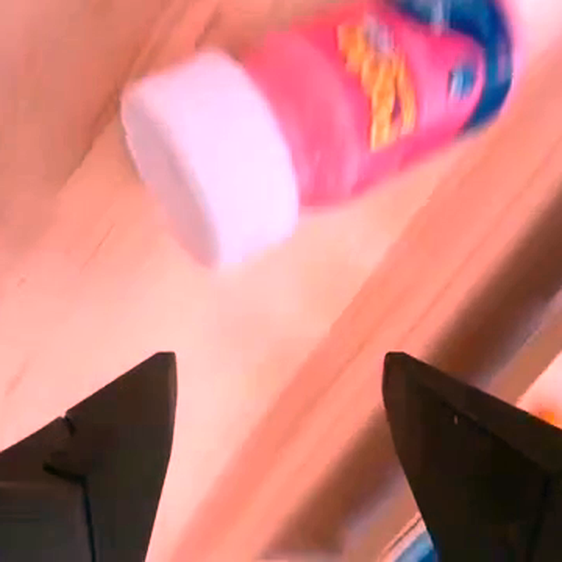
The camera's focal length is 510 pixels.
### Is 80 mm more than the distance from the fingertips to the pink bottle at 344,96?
Yes

